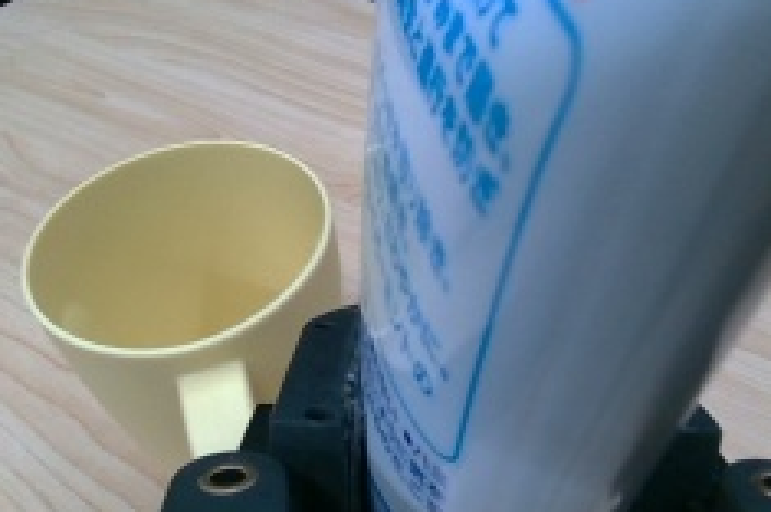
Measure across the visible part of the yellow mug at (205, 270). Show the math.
True size ≈ 8.6 cm
Opposite edges: (85, 381), (310, 175)
Size in the image = √((310 − 85)² + (381 − 175)²) = 305 px
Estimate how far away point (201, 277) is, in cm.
25.1
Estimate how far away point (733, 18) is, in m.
0.036
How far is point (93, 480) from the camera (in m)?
0.265
